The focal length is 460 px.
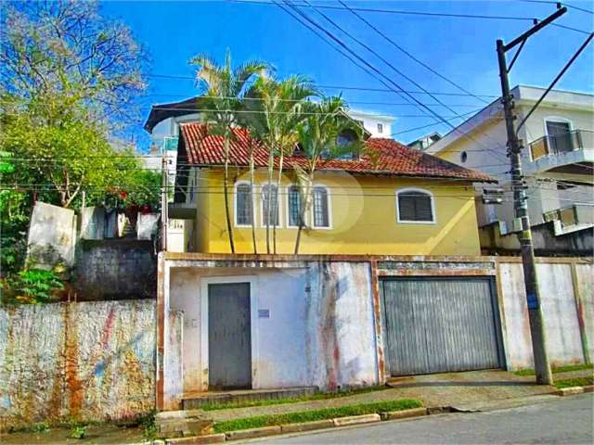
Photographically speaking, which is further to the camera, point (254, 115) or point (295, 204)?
point (295, 204)

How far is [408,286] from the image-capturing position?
12125 millimetres

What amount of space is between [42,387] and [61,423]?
0.80 metres

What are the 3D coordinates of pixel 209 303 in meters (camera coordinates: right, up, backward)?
(-2.13, -1.97, -11.20)

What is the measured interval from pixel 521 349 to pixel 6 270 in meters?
13.3

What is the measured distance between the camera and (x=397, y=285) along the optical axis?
39.5 ft

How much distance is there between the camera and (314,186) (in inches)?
615

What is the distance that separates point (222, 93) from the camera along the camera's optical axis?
40.9 feet

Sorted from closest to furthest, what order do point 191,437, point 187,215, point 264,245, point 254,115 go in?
point 191,437 < point 254,115 < point 264,245 < point 187,215

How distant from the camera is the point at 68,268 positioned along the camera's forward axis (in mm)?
11734

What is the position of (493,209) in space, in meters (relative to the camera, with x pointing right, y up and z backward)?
(8.60, 0.59, -20.19)

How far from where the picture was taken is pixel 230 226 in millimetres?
13289

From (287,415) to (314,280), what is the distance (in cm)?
342

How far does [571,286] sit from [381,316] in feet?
21.1

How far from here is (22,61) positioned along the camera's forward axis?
15.9 m

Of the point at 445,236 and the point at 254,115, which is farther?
the point at 445,236

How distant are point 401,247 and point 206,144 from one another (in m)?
7.55

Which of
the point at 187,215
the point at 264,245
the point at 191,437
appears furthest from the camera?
the point at 187,215

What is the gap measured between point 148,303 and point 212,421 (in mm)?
2789

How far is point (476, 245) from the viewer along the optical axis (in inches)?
655

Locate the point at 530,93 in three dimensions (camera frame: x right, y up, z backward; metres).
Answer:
(9.62, 5.34, -19.00)

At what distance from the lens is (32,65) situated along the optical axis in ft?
52.4

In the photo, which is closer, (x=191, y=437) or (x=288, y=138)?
(x=191, y=437)
